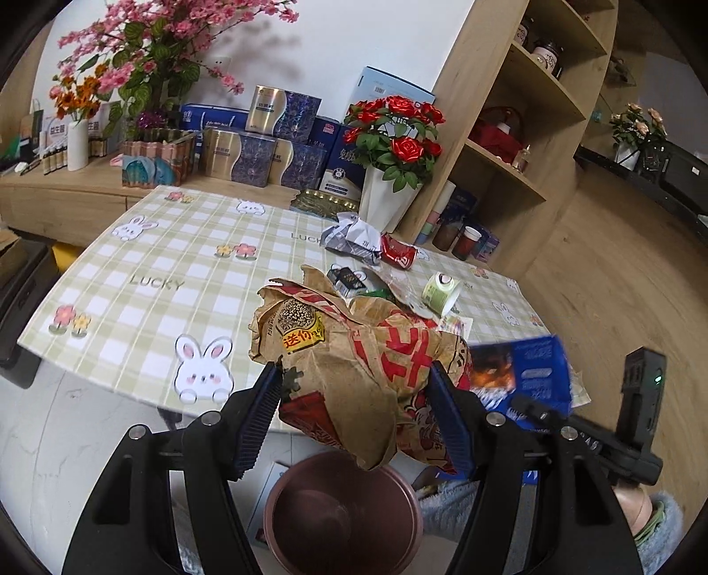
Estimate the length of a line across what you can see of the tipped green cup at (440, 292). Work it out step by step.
True size ≈ 7.6 cm
Edges: (431, 310), (449, 276)
Size in pixels = √((449 − 431)² + (310 − 276)²) = 38 px
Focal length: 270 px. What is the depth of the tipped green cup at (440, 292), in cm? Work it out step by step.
Depth = focal length × true size ÷ size in pixels = 270 × 7.6 ÷ 38 = 54.0 cm
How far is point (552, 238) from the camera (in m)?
0.829
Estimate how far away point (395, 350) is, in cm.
11.0
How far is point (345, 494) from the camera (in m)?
0.490
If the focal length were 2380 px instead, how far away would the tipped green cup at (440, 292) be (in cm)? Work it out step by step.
Depth = focal length × true size ÷ size in pixels = 2380 × 7.6 ÷ 38 = 476.0 cm
